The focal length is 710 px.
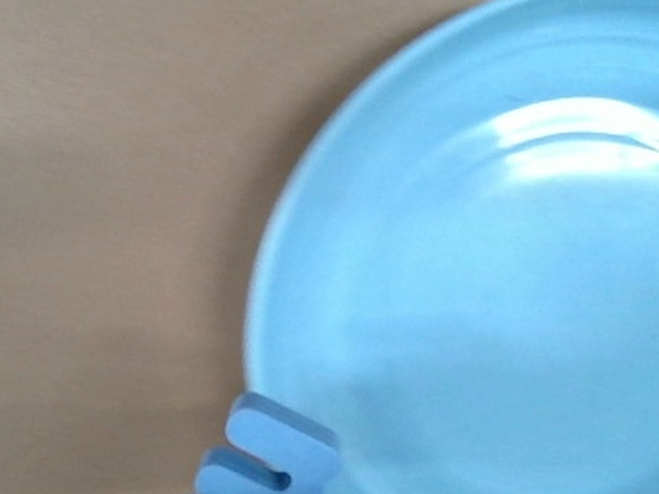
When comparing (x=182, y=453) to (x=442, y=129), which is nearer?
(x=442, y=129)

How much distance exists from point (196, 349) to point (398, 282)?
6.6 cm

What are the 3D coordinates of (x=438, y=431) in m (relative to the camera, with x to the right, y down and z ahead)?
(0.034, 0.059, 0.224)

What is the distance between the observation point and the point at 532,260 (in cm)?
21.8

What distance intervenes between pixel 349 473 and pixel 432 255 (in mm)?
72

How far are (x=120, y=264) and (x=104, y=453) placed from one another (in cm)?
6.4

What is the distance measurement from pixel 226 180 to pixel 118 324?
0.185 ft

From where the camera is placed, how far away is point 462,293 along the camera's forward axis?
218 mm

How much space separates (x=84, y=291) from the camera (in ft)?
0.701

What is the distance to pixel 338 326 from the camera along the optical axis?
0.701 ft

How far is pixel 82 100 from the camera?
204mm

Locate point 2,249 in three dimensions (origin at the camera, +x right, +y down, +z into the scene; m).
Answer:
(-0.100, 0.001, 0.209)

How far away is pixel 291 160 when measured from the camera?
0.212 m

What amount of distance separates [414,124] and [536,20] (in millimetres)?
40

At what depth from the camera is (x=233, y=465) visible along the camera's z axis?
13.5 cm

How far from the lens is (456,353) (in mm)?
221

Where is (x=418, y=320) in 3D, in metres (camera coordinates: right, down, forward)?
(0.027, 0.023, 0.218)

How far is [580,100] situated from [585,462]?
11.4 cm

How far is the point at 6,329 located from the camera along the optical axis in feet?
0.701
